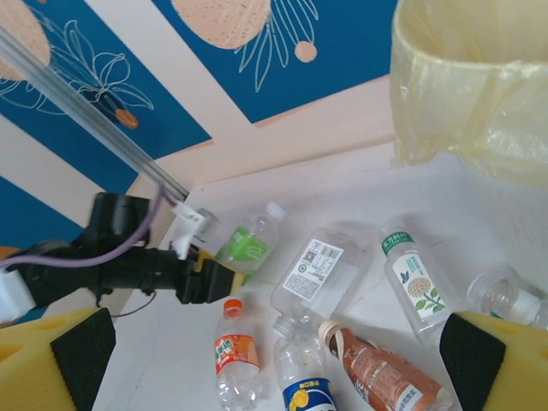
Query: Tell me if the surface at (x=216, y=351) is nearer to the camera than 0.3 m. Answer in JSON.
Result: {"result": false}
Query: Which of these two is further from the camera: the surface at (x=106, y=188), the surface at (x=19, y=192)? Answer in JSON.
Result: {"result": "surface at (x=106, y=188)"}
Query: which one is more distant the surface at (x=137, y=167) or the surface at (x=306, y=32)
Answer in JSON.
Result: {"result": "surface at (x=137, y=167)"}
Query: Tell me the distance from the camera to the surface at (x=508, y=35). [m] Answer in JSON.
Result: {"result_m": 0.304}
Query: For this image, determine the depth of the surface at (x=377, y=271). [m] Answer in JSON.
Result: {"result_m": 0.465}
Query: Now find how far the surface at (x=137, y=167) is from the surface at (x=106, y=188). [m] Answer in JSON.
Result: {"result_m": 0.104}
